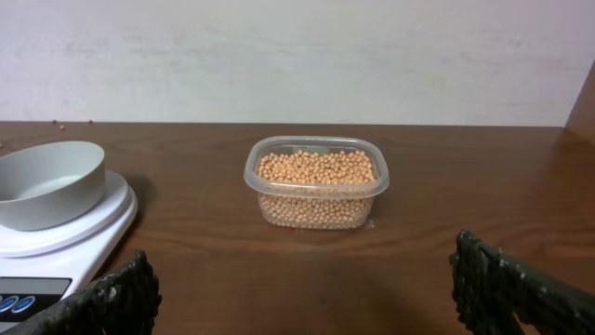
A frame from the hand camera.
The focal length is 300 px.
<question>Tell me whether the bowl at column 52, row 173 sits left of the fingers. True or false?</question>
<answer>True.</answer>
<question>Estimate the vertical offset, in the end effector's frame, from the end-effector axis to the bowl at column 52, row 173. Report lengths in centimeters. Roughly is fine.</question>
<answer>For the arm to point straight at the bowl at column 52, row 173, its up/down shift in the gripper's frame is 9 centimeters down.</answer>
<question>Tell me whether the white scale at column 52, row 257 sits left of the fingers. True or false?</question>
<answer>True.</answer>
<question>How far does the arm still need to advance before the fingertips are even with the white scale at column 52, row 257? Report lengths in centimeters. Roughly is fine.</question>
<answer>15 centimeters.</answer>
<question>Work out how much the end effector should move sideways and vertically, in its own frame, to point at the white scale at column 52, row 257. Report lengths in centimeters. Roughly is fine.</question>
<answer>Shift 23 centimeters to the left and 13 centimeters down.</answer>
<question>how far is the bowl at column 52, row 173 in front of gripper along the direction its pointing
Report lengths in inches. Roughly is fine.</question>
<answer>It's 10 inches.</answer>
